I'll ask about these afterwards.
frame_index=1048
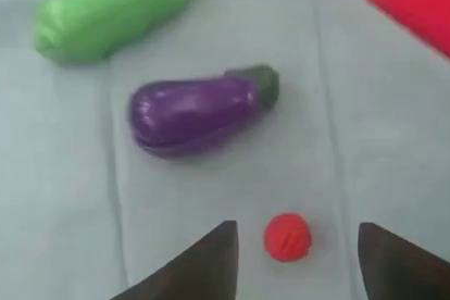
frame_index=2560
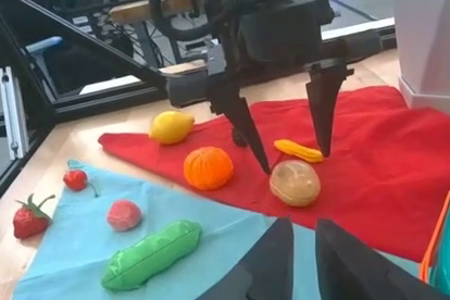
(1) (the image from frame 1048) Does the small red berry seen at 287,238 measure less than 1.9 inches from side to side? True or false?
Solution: true
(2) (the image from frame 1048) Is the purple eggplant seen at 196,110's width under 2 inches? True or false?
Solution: true
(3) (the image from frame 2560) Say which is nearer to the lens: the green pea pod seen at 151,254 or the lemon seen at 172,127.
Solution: Going with the green pea pod.
